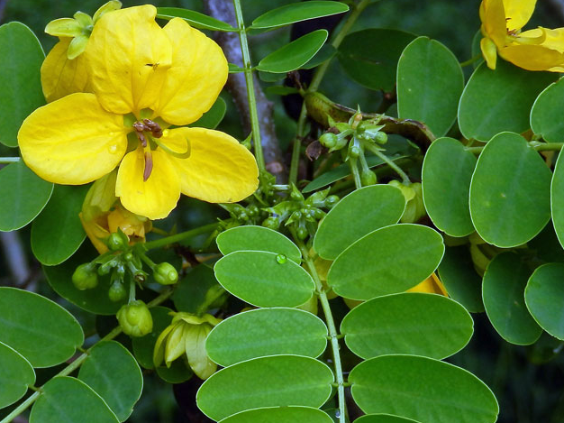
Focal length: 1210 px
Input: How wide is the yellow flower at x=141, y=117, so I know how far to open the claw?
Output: 4.1 centimeters
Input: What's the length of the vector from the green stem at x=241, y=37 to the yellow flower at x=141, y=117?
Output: 2.8 centimeters
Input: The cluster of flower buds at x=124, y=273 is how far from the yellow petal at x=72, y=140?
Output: 2.6 centimeters
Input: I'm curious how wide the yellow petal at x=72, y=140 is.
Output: 1.5 centimeters
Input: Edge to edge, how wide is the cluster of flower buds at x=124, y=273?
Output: 1.7 centimeters
